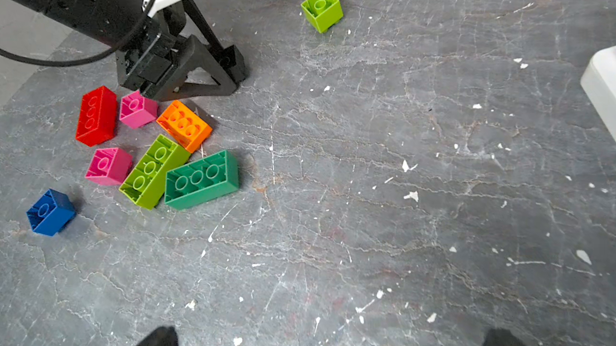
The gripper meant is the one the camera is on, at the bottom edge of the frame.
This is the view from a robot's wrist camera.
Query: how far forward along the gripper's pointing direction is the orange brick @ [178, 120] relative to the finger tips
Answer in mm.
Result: 259 millimeters
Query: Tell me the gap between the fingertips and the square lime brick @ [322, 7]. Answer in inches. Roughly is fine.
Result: 12 inches
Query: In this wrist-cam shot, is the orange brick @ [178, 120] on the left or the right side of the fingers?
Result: left
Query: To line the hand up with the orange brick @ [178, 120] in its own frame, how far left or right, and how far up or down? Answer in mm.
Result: 173 millimeters left, then 28 millimeters down
